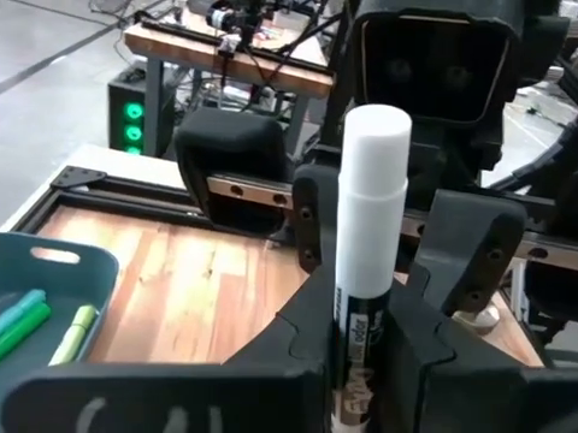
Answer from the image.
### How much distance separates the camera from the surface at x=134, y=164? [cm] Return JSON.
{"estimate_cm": 71.6}

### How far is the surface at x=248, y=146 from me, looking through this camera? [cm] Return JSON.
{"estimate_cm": 15.2}

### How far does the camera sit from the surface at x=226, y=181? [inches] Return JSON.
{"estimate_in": 6.7}

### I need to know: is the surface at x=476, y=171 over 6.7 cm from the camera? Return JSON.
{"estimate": true}

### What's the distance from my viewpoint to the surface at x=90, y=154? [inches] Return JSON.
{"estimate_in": 27.8}

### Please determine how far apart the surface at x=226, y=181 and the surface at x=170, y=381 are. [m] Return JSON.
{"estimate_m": 0.140}

